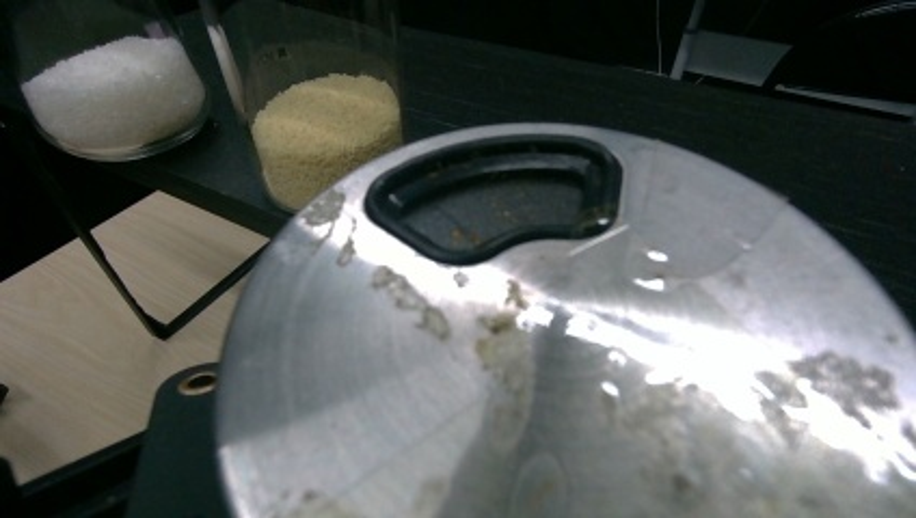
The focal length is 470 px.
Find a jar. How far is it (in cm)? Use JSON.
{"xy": [307, 50], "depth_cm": 12.9}
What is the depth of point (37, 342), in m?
0.396
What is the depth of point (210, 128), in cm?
22.0
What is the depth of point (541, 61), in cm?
27.9
